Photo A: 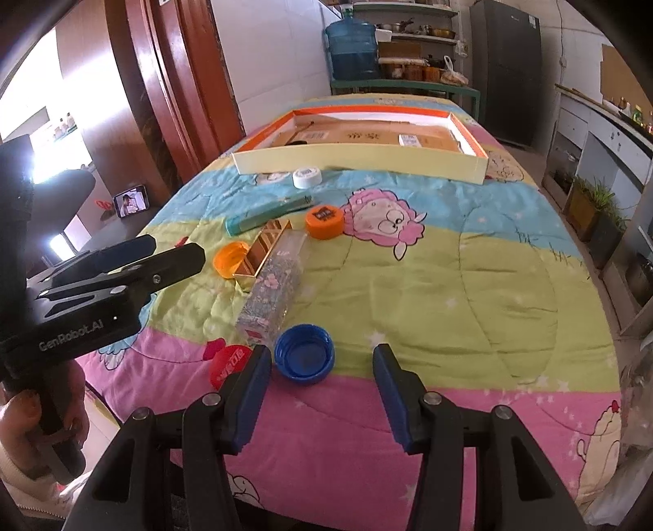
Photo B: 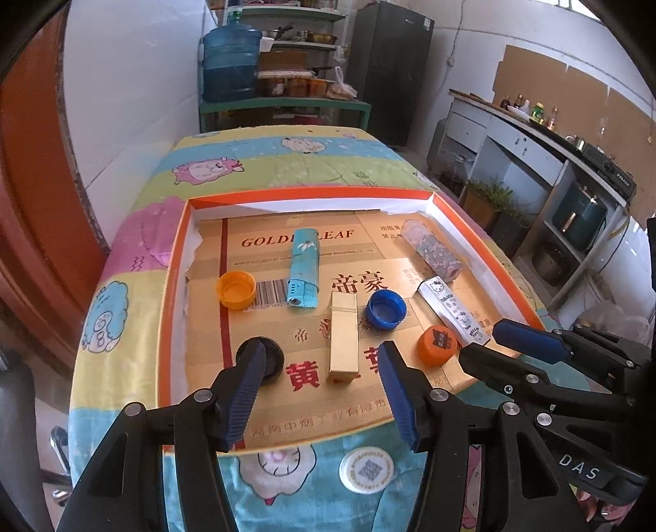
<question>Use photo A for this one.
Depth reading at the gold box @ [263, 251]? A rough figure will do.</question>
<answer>The depth is 169 mm.</answer>
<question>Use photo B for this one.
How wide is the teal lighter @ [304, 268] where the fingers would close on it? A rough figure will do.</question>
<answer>Roughly 23 mm.</answer>
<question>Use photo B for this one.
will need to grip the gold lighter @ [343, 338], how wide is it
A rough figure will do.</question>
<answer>Best guess: 18 mm.</answer>
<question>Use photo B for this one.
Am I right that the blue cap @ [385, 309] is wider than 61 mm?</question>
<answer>No.</answer>
